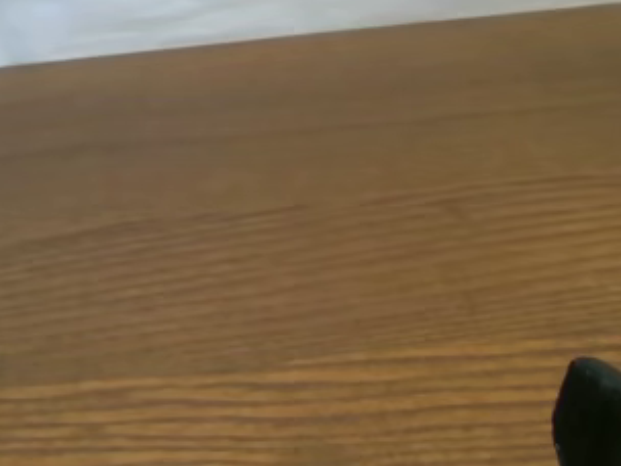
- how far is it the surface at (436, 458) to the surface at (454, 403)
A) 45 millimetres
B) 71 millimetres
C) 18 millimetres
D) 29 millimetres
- D)
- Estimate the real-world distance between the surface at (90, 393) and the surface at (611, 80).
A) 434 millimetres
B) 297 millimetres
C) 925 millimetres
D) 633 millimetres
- A)
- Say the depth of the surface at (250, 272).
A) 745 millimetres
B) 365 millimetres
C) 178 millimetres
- B)
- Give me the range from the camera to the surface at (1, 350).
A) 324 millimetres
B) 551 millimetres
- A)
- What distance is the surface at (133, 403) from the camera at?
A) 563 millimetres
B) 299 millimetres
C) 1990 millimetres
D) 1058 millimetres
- B)
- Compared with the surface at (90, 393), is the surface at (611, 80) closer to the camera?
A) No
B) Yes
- A)
